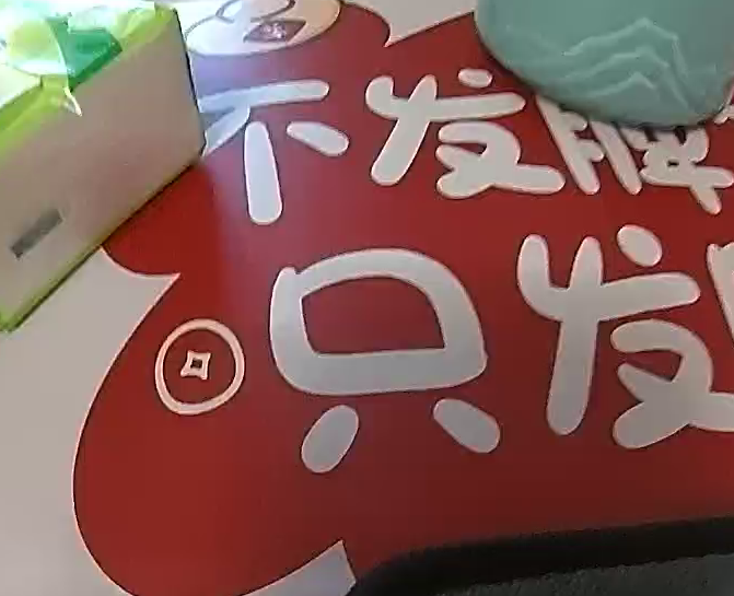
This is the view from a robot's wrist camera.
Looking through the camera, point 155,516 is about 15.2 centimeters away.
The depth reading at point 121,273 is 20.2 centimeters.
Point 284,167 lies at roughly 23.0 centimeters from the camera.
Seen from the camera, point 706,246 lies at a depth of 21.2 centimeters.
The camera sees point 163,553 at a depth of 14.6 centimeters.
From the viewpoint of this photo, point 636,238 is 21.1 centimeters away.
